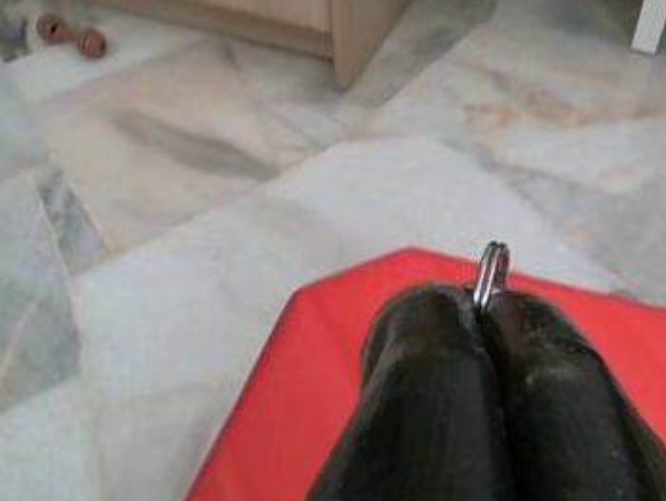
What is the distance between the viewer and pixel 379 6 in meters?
1.06

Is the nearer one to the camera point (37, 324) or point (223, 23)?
point (37, 324)

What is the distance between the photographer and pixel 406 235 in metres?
0.89

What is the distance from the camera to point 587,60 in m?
1.08

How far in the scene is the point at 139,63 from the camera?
110.6 centimetres

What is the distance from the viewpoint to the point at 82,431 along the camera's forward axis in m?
0.76

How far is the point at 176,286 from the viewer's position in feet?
2.82

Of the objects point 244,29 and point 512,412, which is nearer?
point 512,412

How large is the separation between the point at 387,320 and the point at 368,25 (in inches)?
39.88

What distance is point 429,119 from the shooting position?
1.01 meters

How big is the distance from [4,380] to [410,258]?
614mm

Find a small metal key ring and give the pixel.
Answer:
(488, 273)

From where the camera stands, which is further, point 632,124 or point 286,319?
point 632,124

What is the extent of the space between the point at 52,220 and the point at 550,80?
0.67m

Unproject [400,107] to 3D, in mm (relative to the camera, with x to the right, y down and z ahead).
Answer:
(92, -190, 1029)

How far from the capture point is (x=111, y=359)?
80.6 cm

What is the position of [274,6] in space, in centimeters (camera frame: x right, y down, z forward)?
(-7.1, -30.9, 100.1)

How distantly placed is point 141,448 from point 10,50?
66.5 centimetres
